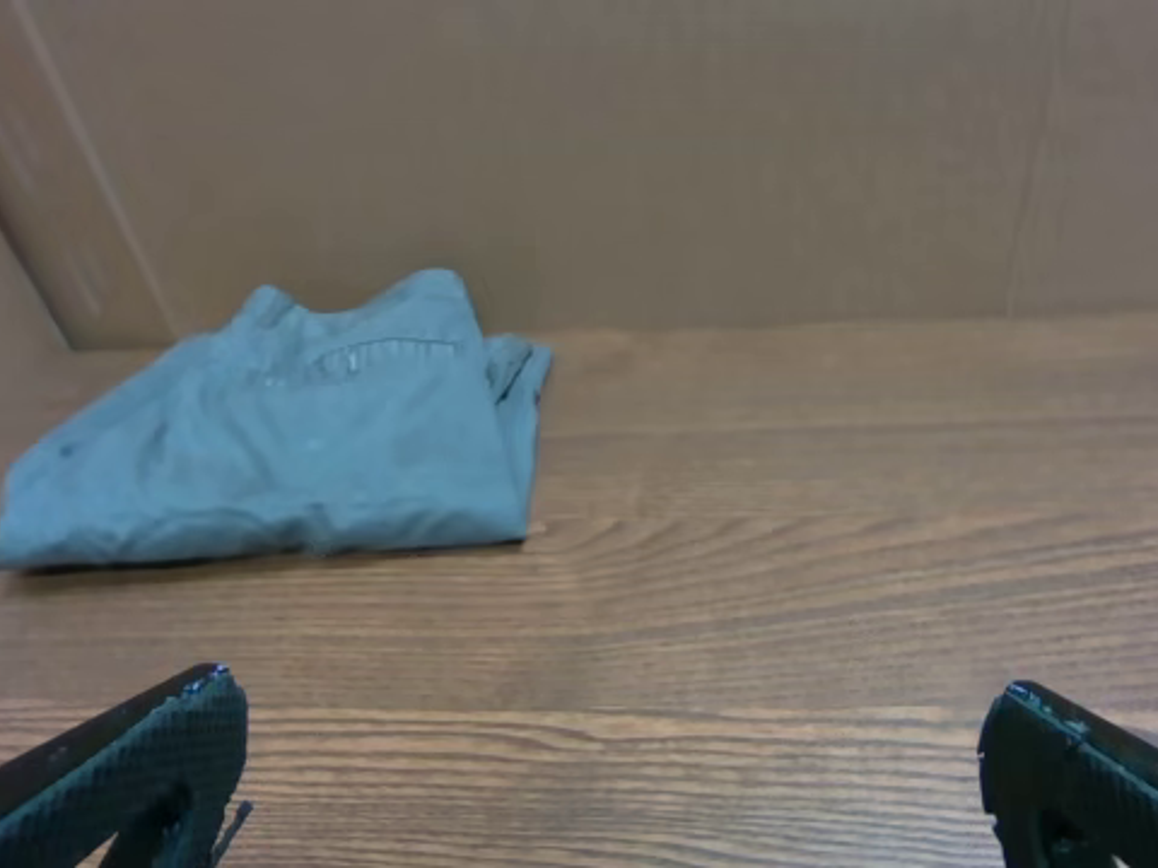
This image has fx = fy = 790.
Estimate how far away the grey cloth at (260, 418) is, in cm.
44.8
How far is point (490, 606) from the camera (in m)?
0.357
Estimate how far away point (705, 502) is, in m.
0.413
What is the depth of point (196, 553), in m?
0.382
